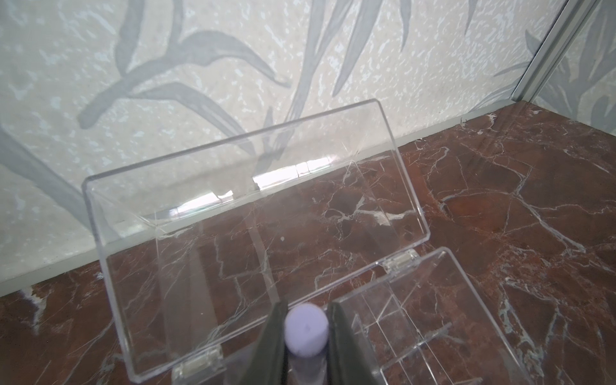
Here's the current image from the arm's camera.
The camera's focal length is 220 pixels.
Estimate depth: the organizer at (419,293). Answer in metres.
It's about 0.210m away.

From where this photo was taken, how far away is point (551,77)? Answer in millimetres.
452mm, roughly.

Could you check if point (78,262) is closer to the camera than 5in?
No

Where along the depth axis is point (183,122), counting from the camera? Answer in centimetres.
Somewhere near 24.3cm.

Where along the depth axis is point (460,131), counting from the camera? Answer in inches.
Estimated at 15.1in.

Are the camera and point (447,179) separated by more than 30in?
No

